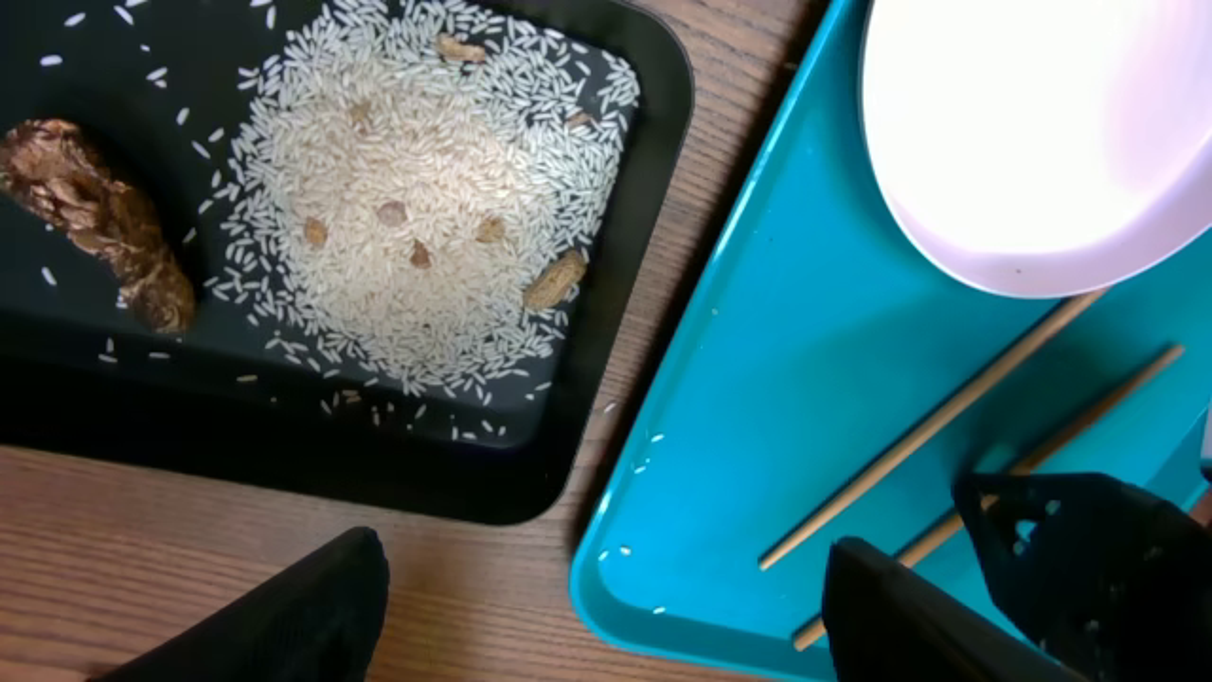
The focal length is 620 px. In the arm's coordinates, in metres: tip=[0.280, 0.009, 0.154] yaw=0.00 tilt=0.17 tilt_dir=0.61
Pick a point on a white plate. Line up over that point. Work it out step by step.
White plate: pixel (1036, 101)
Spot straight below the gripper: (549, 288)
Gap right in the image ~ 0.193 m
Gap up in the image ~ 0.071 m
Image right, in the arm's axes = (cos(yaw), sin(yaw)) = (cos(0.00), sin(0.00)) = (1.000, 0.000)
Image up, in the arm's axes = (-sin(yaw), cos(yaw)) = (0.000, 1.000)
Move = gap right * image right + gap up * image up = 0.193 * (1.000, 0.000) + 0.071 * (0.000, 1.000) = (0.193, 0.071) m
Goal = tip + move = (0.280, 0.009) + (0.193, 0.071) = (0.473, 0.080) m
Distance to move = sqrt(0.193**2 + 0.071**2) = 0.206 m
Lined up before the move (within 0.02 m)? 0.206 >= 0.02, so no
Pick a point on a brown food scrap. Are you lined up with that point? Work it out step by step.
Brown food scrap: pixel (61, 182)
Spot straight below the gripper: (549, 288)
Gap right in the image ~ -0.149 m
Gap up in the image ~ 0.044 m
Image right, in the arm's axes = (cos(yaw), sin(yaw)) = (cos(0.00), sin(0.00)) = (1.000, 0.000)
Image up, in the arm's axes = (-sin(yaw), cos(yaw)) = (0.000, 1.000)
Move = gap right * image right + gap up * image up = -0.149 * (1.000, 0.000) + 0.044 * (0.000, 1.000) = (-0.149, 0.044) m
Goal = tip + move = (0.280, 0.009) + (-0.149, 0.044) = (0.131, 0.053) m
Distance to move = sqrt((-0.149)**2 + 0.044**2) = 0.155 m
Lined up (within 0.02 m)? 0.155 >= 0.02, so no
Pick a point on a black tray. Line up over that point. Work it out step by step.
Black tray: pixel (144, 413)
Spot straight below the gripper: (549, 288)
Gap right in the image ~ -0.155 m
Gap up in the image ~ -0.043 m
Image right, in the arm's axes = (cos(yaw), sin(yaw)) = (cos(0.00), sin(0.00)) = (1.000, 0.000)
Image up, in the arm's axes = (-sin(yaw), cos(yaw)) = (0.000, 1.000)
Move = gap right * image right + gap up * image up = -0.155 * (1.000, 0.000) + (-0.043) * (0.000, 1.000) = (-0.155, -0.043) m
Goal = tip + move = (0.280, 0.009) + (-0.155, -0.043) = (0.125, -0.034) m
Distance to move = sqrt((-0.155)**2 + (-0.043)**2) = 0.161 m
Lined up before the move (within 0.02 m)? 0.161 >= 0.02, so no
